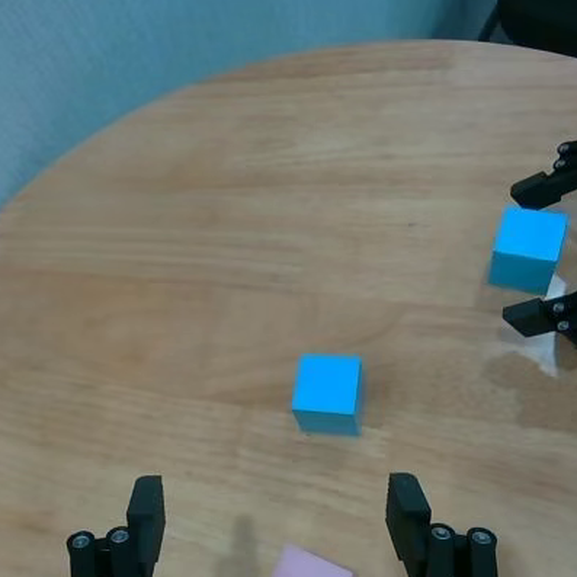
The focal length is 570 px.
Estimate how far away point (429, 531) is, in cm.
15.0
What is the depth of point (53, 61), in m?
0.465
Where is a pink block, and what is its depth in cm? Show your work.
Pixel: (301, 573)
Edge pixels: (275, 570), (349, 570)
Size in pixels = 349 - 275 = 74 px
Physical size ~ 3.1 cm
Distance = focal length * physical size / size in pixels = 570 * 3.1 / 74 = 23.9 cm
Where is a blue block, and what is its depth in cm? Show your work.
Pixel: (528, 243)
Edge pixels: (517, 289), (536, 211)
Size in pixels = sqrt((536 - 517)**2 + (289 - 211)**2) = 80 px
Physical size ~ 4.0 cm
Distance = focal length * physical size / size in pixels = 570 * 4.0 / 80 = 28.5 cm
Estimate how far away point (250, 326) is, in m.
0.341
